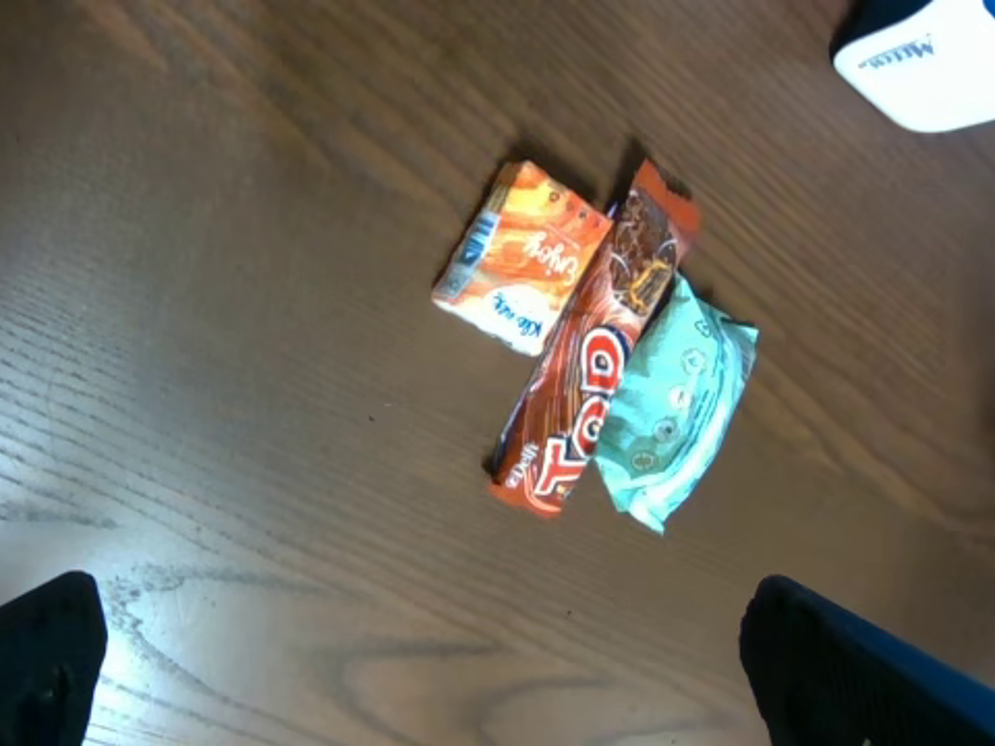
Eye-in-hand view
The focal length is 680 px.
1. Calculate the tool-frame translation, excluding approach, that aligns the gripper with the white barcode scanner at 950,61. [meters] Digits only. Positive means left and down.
[-0.249, -0.067]
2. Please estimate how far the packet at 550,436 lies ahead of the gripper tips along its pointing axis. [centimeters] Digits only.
21.5
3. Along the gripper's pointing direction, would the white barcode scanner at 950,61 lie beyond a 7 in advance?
yes
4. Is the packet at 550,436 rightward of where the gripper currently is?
yes
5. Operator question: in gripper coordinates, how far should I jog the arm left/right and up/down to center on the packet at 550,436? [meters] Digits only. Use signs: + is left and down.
[-0.065, 0.101]
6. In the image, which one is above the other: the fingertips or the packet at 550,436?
the packet at 550,436
